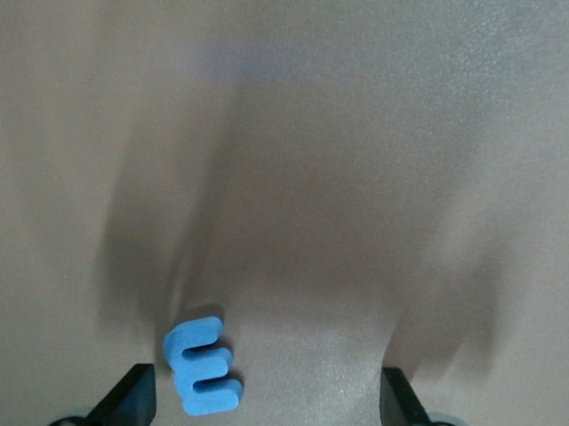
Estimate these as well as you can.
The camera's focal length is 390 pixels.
Input: How long is the blue m-like lowercase letter physically (centimeters)? Roughly is fine.
Output: About 4 centimetres
Input: What is the distance between the camera and the blue m-like lowercase letter (centimeters)? Roughly is fine.
Output: About 15 centimetres
